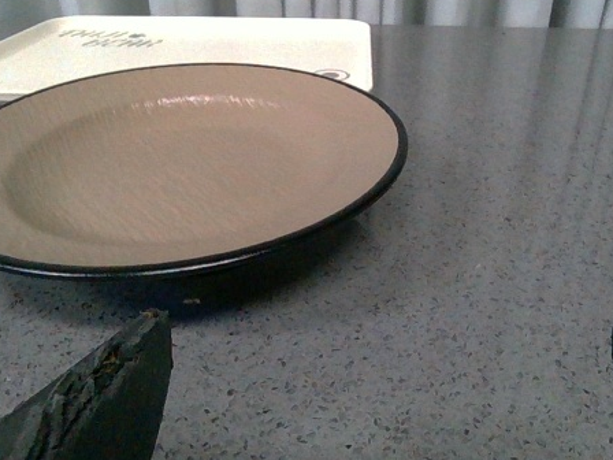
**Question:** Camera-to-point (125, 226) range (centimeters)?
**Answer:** 26.7 cm.

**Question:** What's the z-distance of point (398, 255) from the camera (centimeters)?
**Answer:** 26.4 cm.

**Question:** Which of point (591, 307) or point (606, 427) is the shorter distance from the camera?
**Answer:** Point (606, 427).

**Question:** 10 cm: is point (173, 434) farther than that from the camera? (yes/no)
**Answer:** Yes.

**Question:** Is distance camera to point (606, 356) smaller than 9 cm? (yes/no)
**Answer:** No.

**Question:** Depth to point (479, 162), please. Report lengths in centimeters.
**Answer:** 34.9 cm.

